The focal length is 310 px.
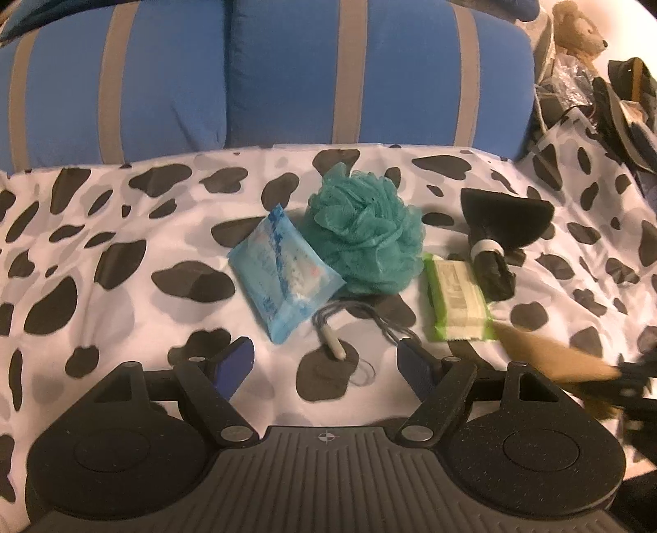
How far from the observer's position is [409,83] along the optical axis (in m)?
0.412

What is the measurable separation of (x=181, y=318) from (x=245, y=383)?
0.296 feet

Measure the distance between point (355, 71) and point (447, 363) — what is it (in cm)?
45.3

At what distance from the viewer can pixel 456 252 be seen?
0.340 meters

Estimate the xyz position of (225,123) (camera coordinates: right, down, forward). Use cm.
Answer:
(-16.3, -24.3, 43.3)

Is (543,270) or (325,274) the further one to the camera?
(543,270)

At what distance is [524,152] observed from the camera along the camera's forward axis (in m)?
0.505

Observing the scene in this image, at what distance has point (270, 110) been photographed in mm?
421

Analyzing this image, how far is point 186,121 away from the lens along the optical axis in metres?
0.391

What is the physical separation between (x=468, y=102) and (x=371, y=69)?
185 millimetres

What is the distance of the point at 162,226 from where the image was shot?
12.06 inches

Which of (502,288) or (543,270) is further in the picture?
(543,270)

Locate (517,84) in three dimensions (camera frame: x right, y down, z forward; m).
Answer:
(0.371, -0.368, 0.421)

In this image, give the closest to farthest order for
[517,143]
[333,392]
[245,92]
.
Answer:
1. [333,392]
2. [245,92]
3. [517,143]

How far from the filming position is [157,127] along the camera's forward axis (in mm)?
380

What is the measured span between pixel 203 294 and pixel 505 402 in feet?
0.868

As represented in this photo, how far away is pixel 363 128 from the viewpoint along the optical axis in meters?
0.450

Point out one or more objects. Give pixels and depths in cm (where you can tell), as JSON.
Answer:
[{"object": "green wipes pack", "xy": [458, 301], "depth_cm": 26.5}, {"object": "teddy bear", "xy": [575, 29]}, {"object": "blue tissue pack", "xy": [283, 274], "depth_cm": 25.6}, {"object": "black brush", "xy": [498, 229], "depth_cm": 32.3}, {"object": "teal bath pouf", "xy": [365, 233], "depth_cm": 24.3}]
